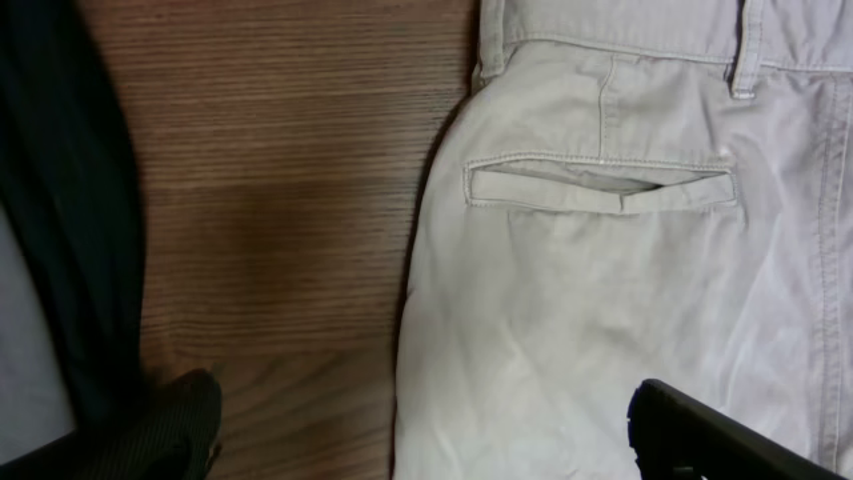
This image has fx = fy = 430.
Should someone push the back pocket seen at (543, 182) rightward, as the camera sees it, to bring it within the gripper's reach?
no
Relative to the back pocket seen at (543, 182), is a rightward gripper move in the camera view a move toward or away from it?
toward
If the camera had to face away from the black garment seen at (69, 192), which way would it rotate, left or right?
right
